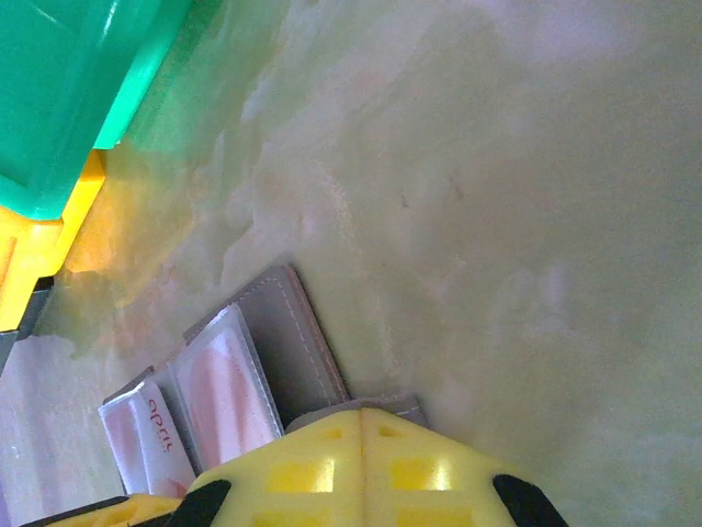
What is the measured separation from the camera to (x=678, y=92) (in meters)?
0.054

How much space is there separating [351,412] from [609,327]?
5.1 centimetres

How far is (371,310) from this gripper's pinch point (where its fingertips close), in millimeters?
27

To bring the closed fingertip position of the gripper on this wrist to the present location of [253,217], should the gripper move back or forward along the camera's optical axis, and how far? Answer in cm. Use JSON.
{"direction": "forward", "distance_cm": 2.4}

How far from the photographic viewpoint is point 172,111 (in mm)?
138

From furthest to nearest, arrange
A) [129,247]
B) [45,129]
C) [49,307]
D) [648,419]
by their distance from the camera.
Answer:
[49,307] > [129,247] > [45,129] > [648,419]

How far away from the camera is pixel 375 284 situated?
0.092 m

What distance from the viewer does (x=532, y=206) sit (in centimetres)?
6.8

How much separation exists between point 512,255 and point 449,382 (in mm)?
28

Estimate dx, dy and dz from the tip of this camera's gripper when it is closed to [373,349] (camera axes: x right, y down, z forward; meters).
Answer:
(0.003, -0.018, 0.002)

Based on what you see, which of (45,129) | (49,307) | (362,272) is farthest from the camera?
(49,307)

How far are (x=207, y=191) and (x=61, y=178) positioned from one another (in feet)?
0.148

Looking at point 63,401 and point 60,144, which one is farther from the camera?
point 63,401

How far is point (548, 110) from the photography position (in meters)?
0.065

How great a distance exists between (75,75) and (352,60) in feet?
0.225

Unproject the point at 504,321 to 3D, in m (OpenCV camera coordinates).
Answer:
(0.026, 0.010, 0.074)

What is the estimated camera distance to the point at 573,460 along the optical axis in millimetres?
69

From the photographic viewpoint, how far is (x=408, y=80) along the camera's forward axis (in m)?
0.080

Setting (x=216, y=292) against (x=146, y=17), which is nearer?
(x=146, y=17)

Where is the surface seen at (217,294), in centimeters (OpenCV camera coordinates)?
(-4.3, 1.0, 13.5)

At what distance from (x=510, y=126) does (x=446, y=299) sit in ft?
0.106

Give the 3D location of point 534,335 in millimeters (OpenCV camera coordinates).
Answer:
(30, 12, 71)

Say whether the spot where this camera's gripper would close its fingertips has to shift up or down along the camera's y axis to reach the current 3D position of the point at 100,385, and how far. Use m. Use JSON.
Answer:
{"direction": "down", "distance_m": 0.029}

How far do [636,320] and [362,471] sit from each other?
0.046 meters

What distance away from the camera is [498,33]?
0.223 feet

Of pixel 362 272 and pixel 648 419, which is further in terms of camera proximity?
pixel 362 272

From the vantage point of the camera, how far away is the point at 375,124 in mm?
86
